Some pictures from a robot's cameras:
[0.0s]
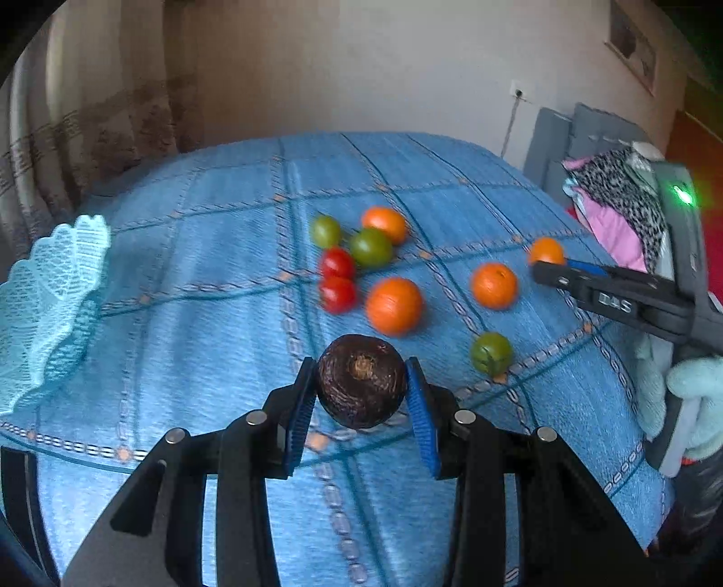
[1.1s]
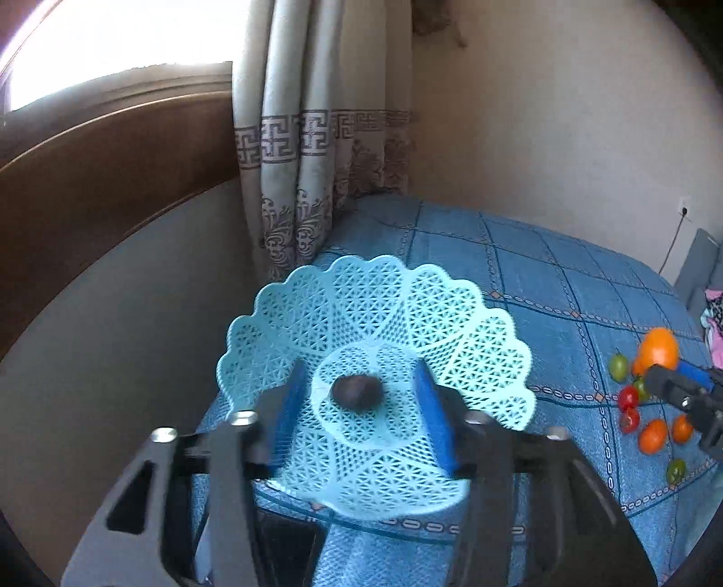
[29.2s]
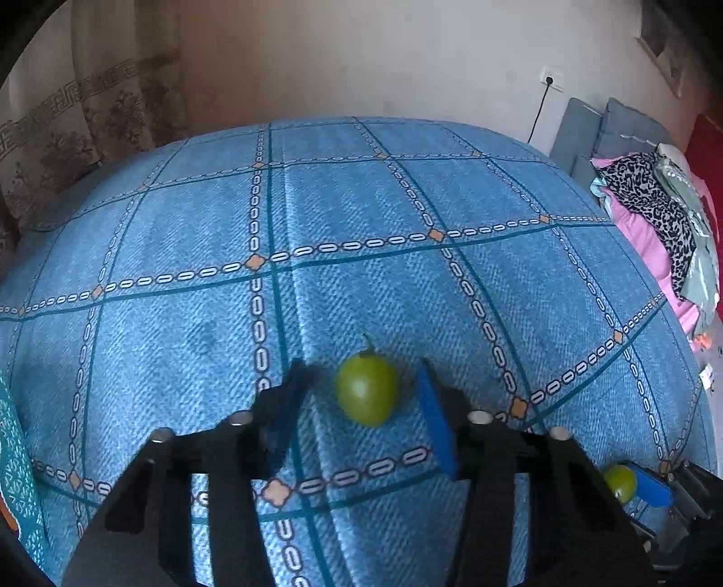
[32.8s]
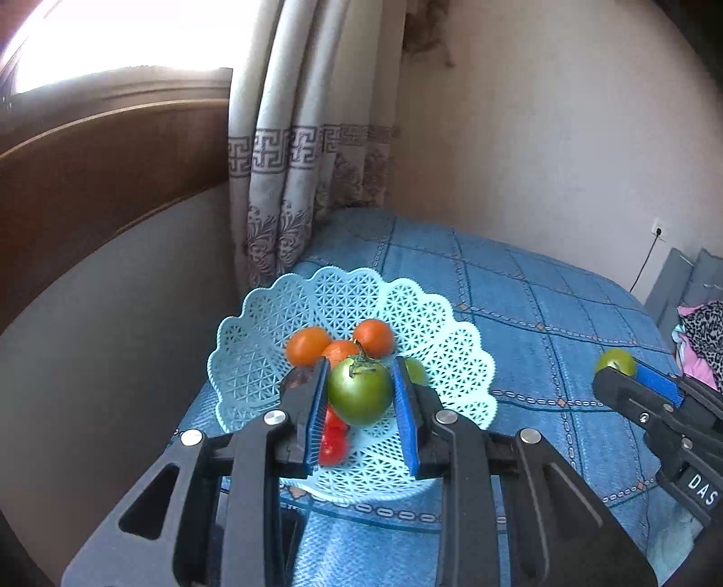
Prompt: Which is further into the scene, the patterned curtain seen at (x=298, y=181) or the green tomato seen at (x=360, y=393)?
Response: patterned curtain

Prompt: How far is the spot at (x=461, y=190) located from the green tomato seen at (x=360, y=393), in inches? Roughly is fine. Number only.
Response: 46

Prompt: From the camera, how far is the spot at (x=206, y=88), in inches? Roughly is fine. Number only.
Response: 11

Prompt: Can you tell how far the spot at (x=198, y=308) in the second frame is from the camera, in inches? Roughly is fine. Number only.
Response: 11

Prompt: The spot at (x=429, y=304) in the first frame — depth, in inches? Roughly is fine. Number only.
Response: 8

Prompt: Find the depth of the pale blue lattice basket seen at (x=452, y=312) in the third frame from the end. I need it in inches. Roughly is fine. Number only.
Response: 10

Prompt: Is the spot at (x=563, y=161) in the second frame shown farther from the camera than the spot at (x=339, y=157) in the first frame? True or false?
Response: true

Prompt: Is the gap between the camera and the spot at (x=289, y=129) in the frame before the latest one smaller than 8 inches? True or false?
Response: false

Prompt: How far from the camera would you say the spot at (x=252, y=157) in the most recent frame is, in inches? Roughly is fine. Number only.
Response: 10

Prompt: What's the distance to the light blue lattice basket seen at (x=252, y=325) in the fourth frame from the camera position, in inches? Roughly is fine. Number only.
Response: 9

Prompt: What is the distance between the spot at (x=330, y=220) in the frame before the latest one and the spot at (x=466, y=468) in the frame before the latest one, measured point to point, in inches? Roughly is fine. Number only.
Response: 7

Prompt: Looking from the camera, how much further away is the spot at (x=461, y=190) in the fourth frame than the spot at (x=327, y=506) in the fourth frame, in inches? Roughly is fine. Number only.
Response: 36

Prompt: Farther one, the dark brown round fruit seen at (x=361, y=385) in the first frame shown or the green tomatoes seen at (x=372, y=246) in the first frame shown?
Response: green tomatoes

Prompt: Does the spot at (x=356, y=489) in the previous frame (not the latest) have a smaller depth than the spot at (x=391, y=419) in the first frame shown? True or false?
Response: true

